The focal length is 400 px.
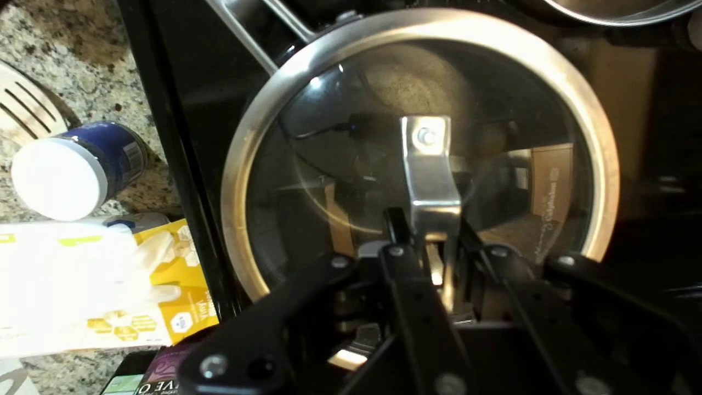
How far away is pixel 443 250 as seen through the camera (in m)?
0.152

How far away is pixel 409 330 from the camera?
0.274 feet

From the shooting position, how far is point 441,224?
0.146m

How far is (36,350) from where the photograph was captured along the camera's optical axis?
1.333 feet

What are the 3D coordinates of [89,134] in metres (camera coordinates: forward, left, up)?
(0.330, 0.216, 0.053)

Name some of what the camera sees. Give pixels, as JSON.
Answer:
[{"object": "silver lid", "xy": [356, 153]}]

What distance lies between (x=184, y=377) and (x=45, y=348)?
448 millimetres

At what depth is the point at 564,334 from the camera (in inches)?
3.20

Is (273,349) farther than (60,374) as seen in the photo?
No

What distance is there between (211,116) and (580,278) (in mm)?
285

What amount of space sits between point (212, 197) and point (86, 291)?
0.512 feet

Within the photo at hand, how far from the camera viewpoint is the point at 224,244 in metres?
0.364

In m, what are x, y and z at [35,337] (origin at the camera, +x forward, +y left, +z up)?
(0.398, 0.313, -0.137)

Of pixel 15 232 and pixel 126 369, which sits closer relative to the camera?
pixel 15 232

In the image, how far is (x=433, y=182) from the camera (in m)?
0.153

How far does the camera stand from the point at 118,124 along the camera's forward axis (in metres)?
0.372

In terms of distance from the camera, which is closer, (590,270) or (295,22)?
(590,270)

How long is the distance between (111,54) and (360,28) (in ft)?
0.943
